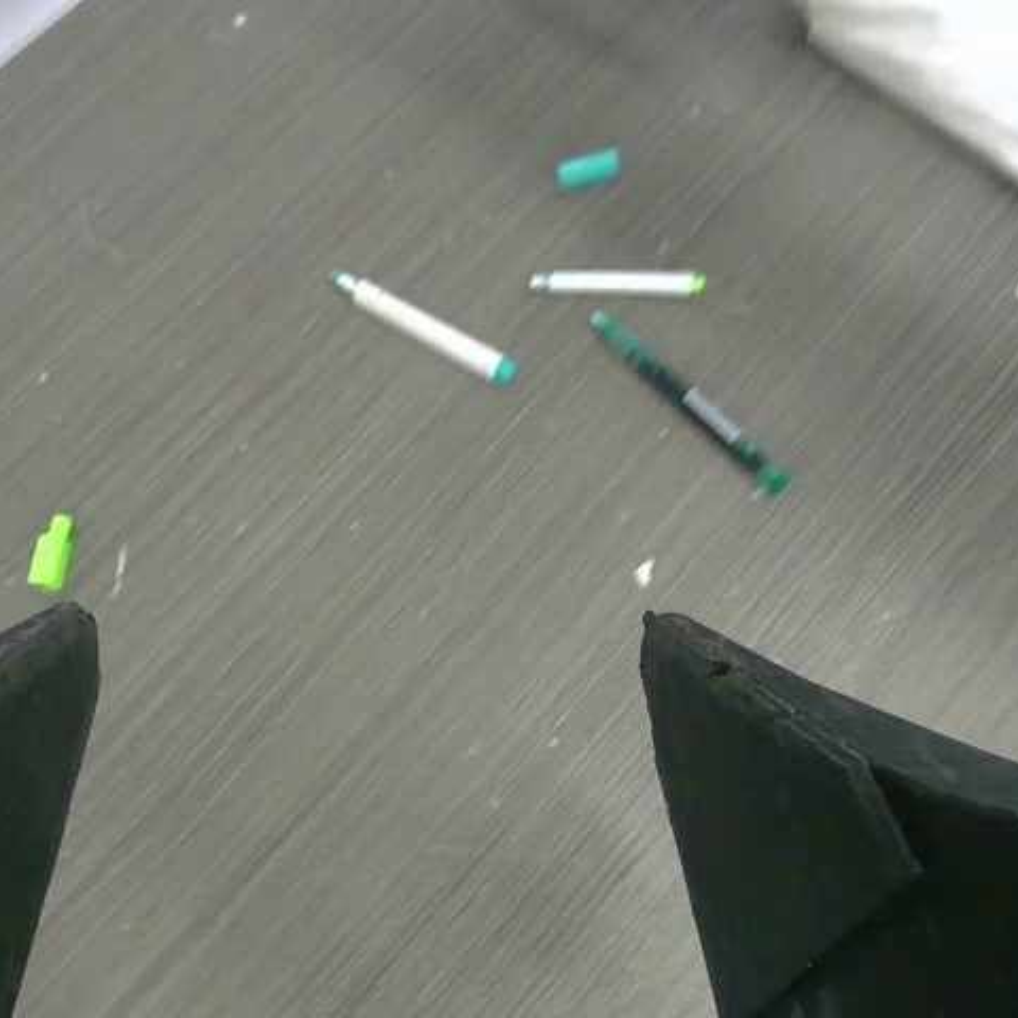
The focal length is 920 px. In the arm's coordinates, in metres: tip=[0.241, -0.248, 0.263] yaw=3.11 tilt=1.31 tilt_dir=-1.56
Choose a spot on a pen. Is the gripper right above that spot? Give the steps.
Pen: at (686, 397)
Where the gripper would land: (476, 811)
Error right in the image ~ 0.104 m
Error up in the image ~ 0.176 m
Image right, in the arm's axes = (cos(yaw), sin(yaw)) = (cos(3.11), sin(3.11)) = (-1.000, 0.032)
Image up, in the arm's axes = (-sin(yaw), cos(yaw)) = (-0.032, -1.000)
Move = error right * image right + error up * image up = 0.104 * (-1.000, 0.032) + 0.176 * (-0.032, -1.000) = (-0.110, -0.173) m
New position = tip + move = (0.241, -0.248) + (-0.110, -0.173) = (0.131, -0.421) m
Length of the move = sqrt((-0.110)**2 + (-0.173)**2) = 0.205 m
Lined up (within 0.02 m)? 0.205 >= 0.02, so no
